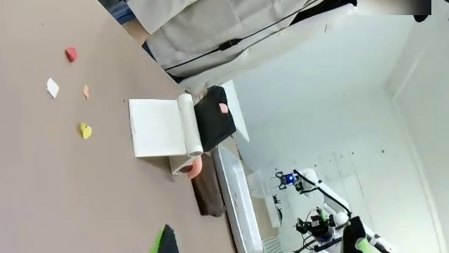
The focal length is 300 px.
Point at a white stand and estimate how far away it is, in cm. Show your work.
Position in the image: (164, 123)
Opposite edges: (132, 138), (198, 132)
Size in the image = sqrt((198 - 132)**2 + (138 - 132)**2) = 66 px
Physical size ~ 10.7 cm
Depth = focal length * physical size / size in the image = 300 * 10.7 / 66 = 48.6 cm
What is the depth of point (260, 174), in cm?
403.8
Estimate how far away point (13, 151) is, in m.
0.22
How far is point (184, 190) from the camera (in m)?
0.60
